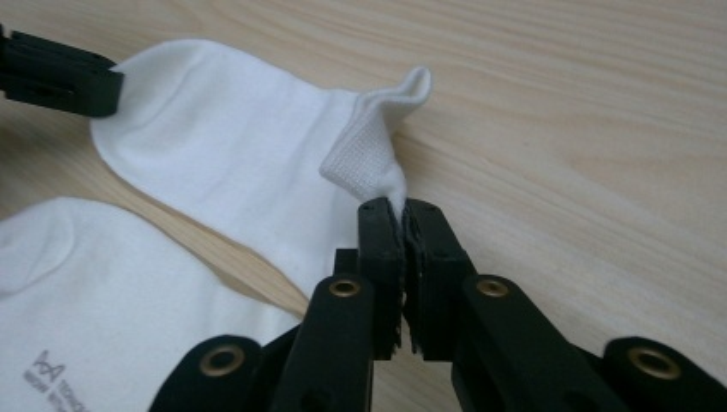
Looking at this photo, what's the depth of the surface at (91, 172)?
17.5 cm
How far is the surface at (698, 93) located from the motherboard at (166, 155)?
No motherboard in view, so I can't say.
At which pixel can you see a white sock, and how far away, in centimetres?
(232, 181), 15.7 cm
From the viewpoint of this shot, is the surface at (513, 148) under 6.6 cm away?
No
